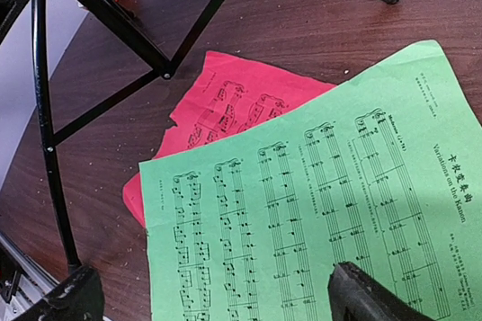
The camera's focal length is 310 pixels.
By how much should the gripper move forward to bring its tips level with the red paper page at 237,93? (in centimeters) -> 22.4
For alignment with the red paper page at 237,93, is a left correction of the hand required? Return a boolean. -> false
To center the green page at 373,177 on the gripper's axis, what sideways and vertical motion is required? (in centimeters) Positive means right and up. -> [11.4, -2.6]
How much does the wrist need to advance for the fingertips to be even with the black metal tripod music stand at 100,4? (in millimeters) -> 221
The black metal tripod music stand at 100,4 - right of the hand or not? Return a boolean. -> false
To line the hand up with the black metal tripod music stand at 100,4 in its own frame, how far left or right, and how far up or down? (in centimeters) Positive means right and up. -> [-10.6, 8.5]
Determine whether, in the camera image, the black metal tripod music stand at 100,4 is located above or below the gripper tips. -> above
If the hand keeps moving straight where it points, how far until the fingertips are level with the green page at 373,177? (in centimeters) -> 9.9
